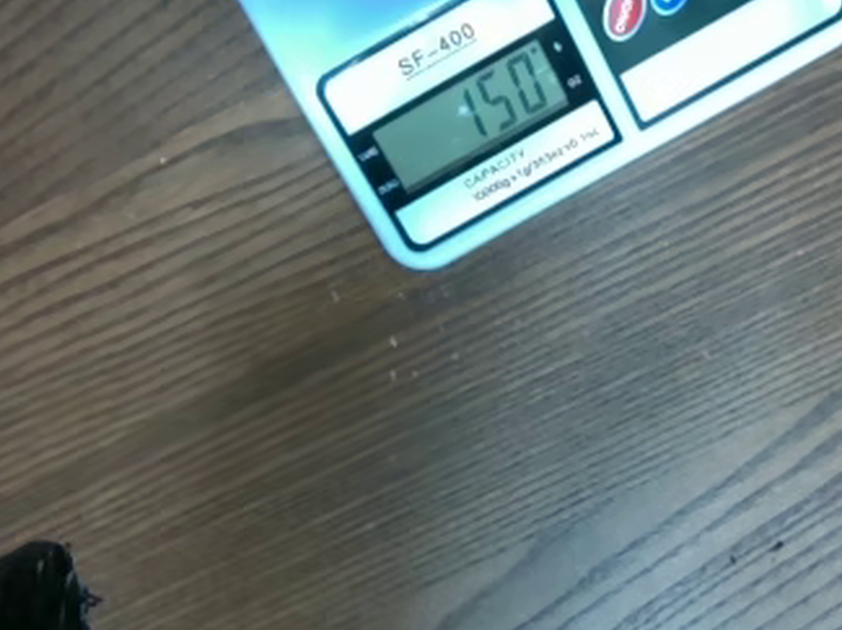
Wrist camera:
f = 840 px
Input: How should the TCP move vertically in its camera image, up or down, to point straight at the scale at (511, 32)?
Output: Up.
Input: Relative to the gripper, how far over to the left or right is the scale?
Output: 0.4 cm right.
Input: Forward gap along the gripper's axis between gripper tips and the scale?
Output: 16.7 cm.
